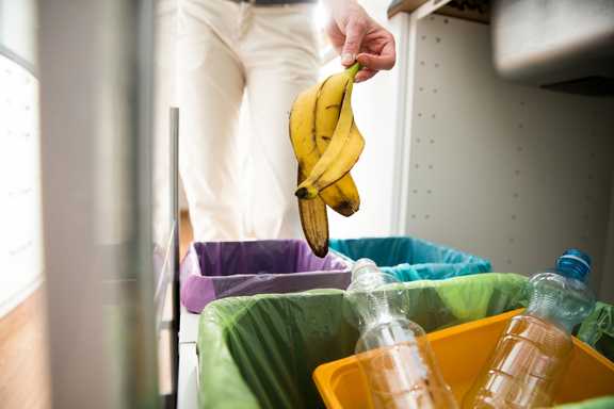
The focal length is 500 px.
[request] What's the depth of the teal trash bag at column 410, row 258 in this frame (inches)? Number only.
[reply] 34.2
